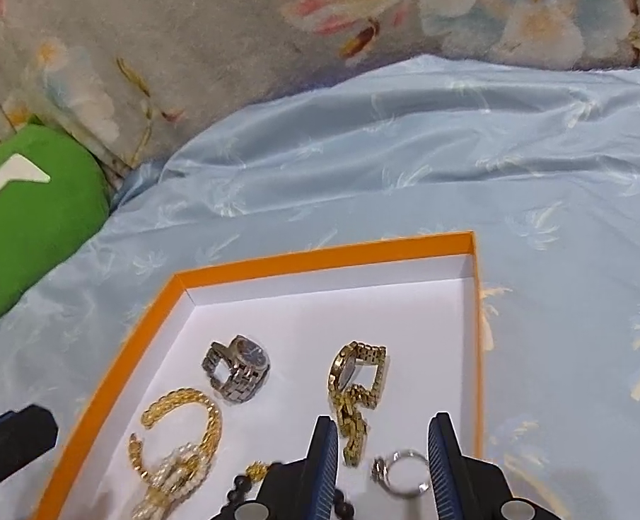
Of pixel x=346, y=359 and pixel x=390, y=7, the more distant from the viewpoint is pixel x=390, y=7.
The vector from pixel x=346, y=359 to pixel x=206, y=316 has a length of 13.5 cm.
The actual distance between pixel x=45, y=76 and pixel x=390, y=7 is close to 47.6 cm.
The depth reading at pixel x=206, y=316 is 29.9 cm.
